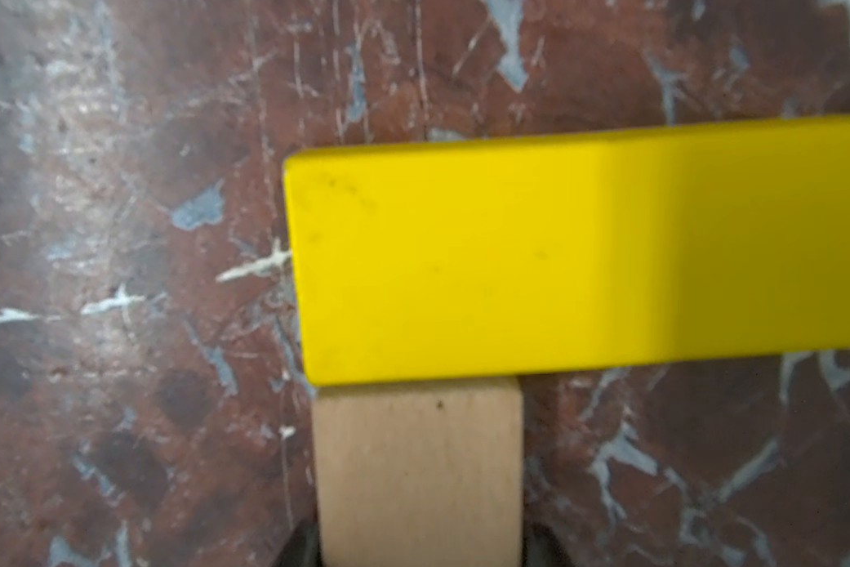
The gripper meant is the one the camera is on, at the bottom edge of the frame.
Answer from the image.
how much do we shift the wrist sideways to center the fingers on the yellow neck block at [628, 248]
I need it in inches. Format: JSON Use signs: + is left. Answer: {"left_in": -1.1}
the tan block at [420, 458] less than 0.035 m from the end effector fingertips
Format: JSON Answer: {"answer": true}
